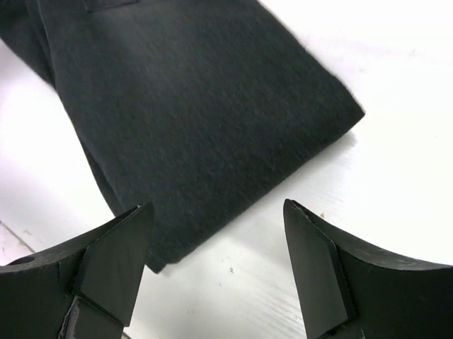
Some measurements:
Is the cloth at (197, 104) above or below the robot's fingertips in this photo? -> above
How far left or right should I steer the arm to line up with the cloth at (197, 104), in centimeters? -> left: 1.8 cm
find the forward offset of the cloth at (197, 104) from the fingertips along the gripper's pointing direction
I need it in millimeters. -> about 100 mm
